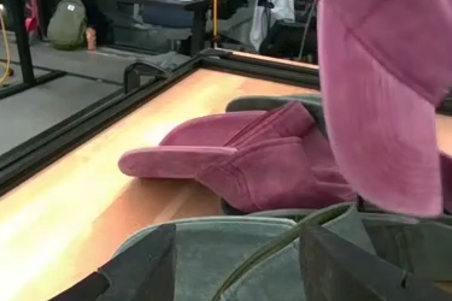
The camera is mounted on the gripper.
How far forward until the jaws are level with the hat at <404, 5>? Around 0.10 m.
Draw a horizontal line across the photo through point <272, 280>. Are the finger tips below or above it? Above.
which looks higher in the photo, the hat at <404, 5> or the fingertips The hat at <404, 5>.
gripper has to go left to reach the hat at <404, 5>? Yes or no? No.
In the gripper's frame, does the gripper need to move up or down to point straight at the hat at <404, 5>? Up.
